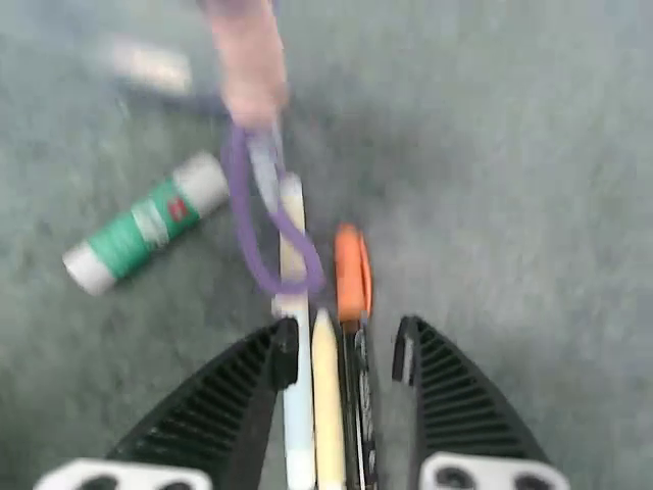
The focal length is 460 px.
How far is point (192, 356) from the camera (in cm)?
20.3
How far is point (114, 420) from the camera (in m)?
0.192
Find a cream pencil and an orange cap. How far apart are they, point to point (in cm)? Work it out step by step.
Cream pencil: pixel (325, 387), depth ≈ 19.3 cm
Orange cap: pixel (352, 271), depth ≈ 21.2 cm
Difference across the image ≈ 4.9 cm
Depth difference = 21.2 - 19.3 = 1.9 cm
Total distance = √(difference across the image² + depth difference²) = √(4.9² + 1.9²) = 5.3 cm
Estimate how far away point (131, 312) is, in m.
0.210
